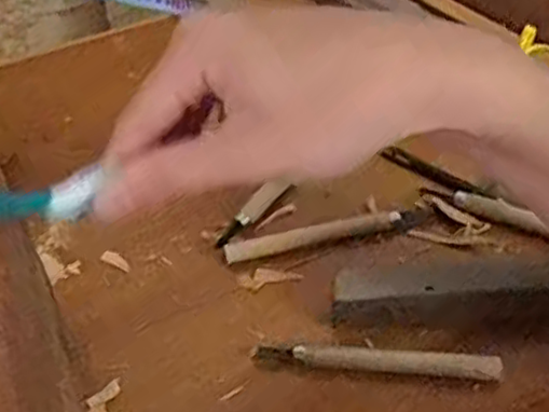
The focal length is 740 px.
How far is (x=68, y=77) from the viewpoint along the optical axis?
2.028 feet

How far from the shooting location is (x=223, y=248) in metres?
0.437

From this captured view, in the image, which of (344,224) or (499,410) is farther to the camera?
(344,224)

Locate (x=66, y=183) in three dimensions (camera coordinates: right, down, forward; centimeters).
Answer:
(-7.8, -0.8, 27.9)

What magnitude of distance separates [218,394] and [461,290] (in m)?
0.136

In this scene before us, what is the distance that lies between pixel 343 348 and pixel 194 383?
0.079 m

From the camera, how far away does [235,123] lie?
0.267 metres

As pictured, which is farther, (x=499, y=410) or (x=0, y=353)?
(x=499, y=410)

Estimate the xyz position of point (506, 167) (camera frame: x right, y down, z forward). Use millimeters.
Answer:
(89, -15, 281)

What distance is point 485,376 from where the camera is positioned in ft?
1.197

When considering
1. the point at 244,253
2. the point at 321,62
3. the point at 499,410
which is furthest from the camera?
the point at 244,253

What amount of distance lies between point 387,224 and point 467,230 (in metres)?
0.047

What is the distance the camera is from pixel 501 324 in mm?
372

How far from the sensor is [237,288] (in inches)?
16.50

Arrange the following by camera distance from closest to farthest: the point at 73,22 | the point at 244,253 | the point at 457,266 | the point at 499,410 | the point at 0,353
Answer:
the point at 0,353
the point at 499,410
the point at 457,266
the point at 244,253
the point at 73,22

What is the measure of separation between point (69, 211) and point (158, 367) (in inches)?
5.71

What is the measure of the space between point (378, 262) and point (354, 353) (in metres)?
0.063

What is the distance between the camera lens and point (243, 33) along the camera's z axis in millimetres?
255

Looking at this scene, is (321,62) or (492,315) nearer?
(321,62)

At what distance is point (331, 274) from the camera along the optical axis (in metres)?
0.417

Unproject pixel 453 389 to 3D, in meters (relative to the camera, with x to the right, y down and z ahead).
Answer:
(0.089, 0.091, 0.365)

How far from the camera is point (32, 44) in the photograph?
32.31 inches

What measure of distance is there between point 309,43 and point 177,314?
0.678ft
